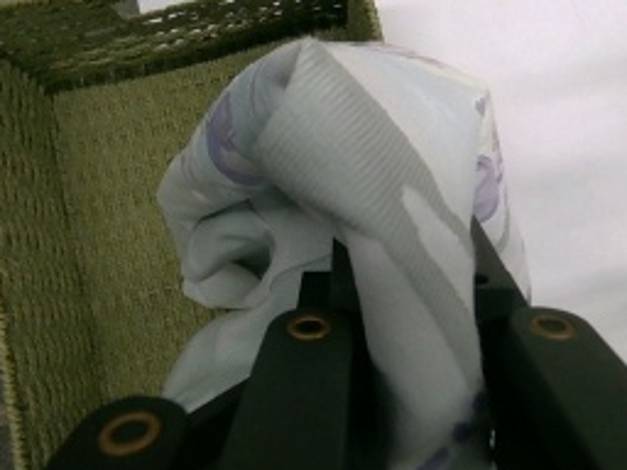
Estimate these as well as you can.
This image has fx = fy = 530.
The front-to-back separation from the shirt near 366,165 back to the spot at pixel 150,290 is 35.1 centimeters.
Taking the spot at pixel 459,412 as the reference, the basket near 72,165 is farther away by 35.6 centimeters.
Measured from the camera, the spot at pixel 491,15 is 43.3 centimeters away.
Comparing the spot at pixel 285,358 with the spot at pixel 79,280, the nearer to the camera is the spot at pixel 285,358.
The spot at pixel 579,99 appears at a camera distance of 42.6 centimeters.
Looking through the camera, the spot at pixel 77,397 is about 37.4 centimeters away.
